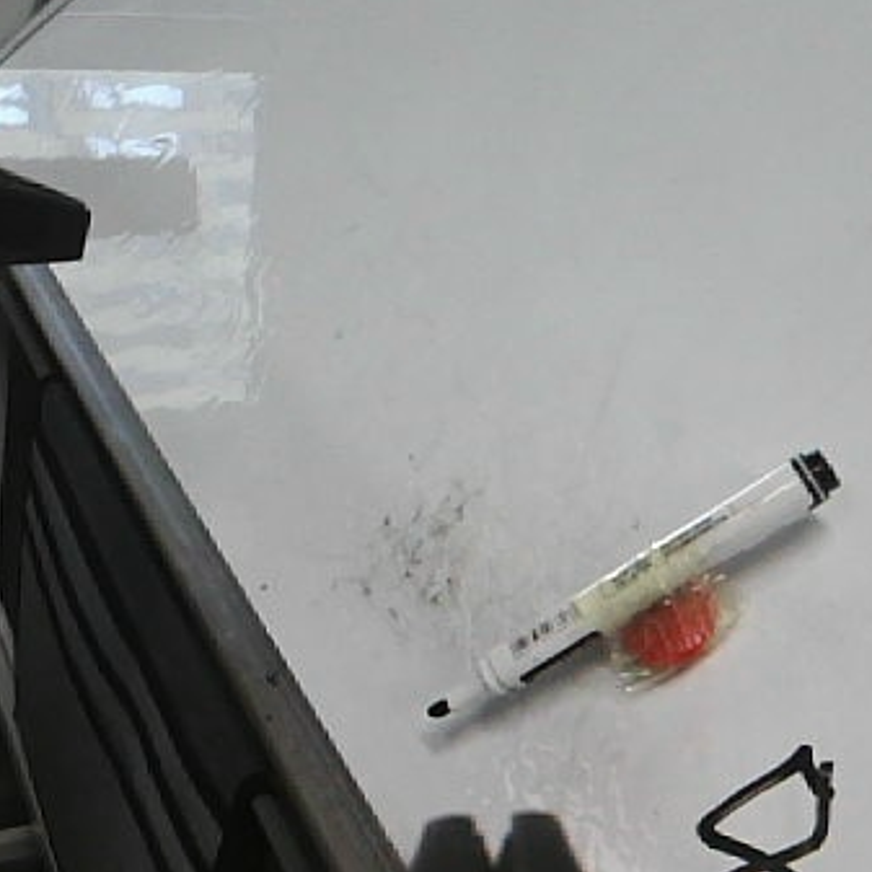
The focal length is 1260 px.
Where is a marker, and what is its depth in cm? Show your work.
Location: (793, 490)
Endpoints: (427, 713), (829, 468)
Size in pixels = sqrt((829 - 427)**2 + (713 - 468)**2) = 471 px
Real size ~ 14.4 cm
Depth = focal length * real size / size in pixels = 1260 * 14.4 / 471 = 38.5 cm
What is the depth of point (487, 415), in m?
0.461
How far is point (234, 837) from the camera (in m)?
0.580
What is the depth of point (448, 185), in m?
0.539
